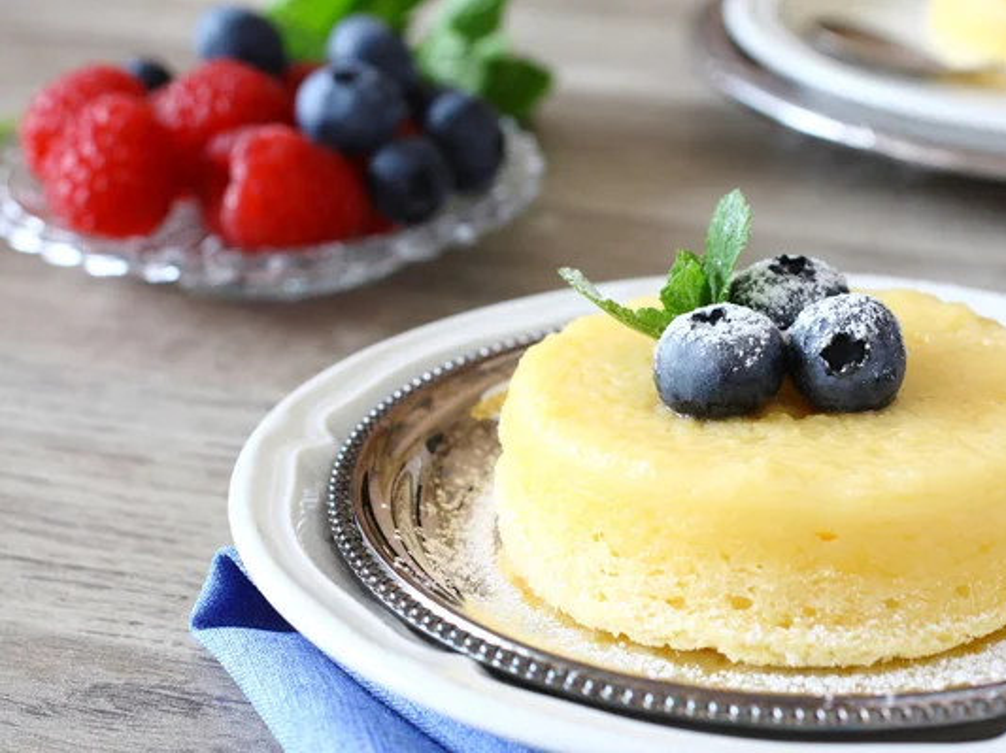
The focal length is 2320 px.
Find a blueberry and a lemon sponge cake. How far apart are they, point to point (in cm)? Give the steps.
Blueberry: pixel (720, 361), depth ≈ 27.7 cm
Lemon sponge cake: pixel (797, 497), depth ≈ 27.0 cm
Offset across the image ≈ 1.8 cm
Depth offset = 27.7 - 27.0 = 0.7 cm
Total distance = sqrt(offset across the image^2 + depth offset^2) = sqrt(1.8^2 + 0.7^2) = 1.9 cm
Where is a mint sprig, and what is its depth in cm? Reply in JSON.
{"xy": [684, 272], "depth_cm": 29.5}
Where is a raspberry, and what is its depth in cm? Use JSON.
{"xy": [289, 193], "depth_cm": 40.3}
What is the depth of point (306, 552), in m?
0.28
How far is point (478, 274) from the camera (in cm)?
42.1
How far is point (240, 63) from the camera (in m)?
0.44
